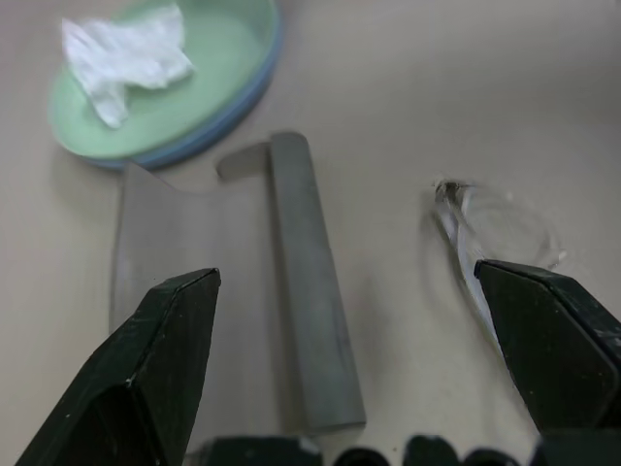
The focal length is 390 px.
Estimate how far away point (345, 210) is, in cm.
20.5
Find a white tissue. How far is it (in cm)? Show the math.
Location: (111, 57)
Opposite edges: (76, 76), (183, 54)
Size in the image = √((183 - 76)² + (76 - 54)²) = 109 px
Physical size ≈ 8.9 cm
Distance = focal length × physical size / size in the image = 390 × 8.9 / 109 = 31.8 cm
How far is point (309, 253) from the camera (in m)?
0.173
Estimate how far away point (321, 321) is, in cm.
15.4
